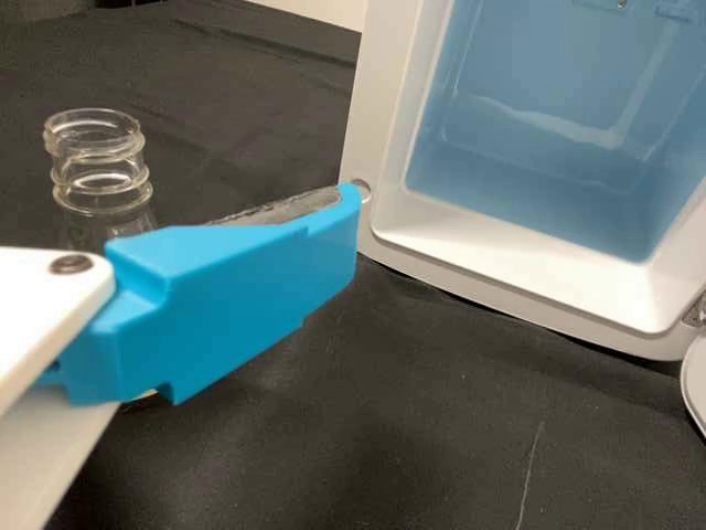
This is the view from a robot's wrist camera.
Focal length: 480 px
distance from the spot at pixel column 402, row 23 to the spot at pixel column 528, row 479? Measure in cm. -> 25.7
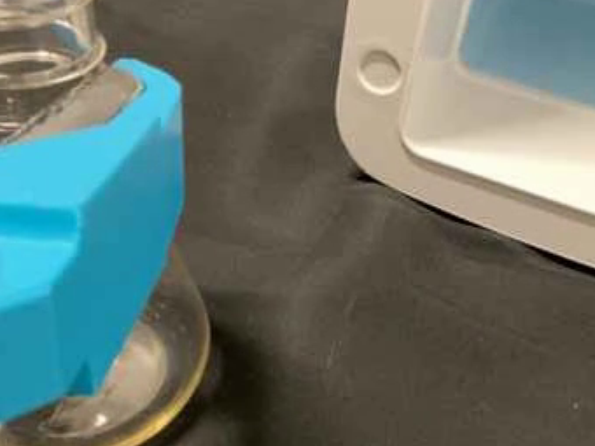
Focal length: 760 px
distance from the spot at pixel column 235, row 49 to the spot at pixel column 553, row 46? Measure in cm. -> 16.9
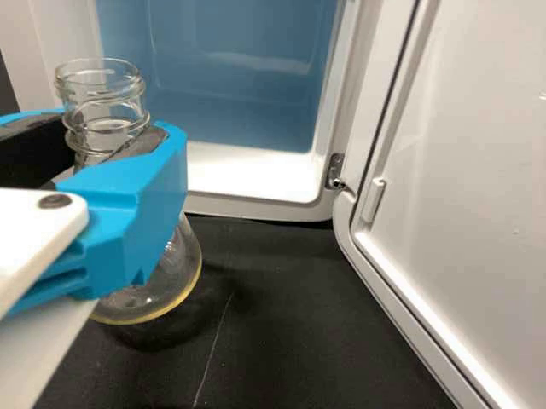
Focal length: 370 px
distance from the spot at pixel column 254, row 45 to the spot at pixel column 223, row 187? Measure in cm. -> 20.6
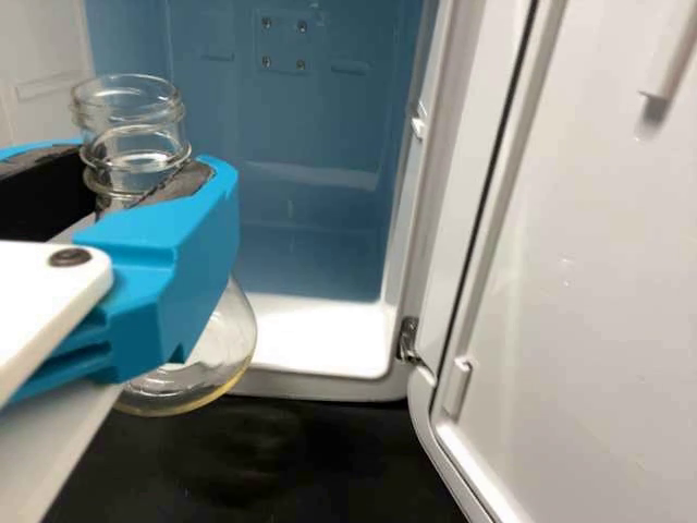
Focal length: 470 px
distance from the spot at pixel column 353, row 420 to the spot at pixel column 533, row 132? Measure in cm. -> 20.7
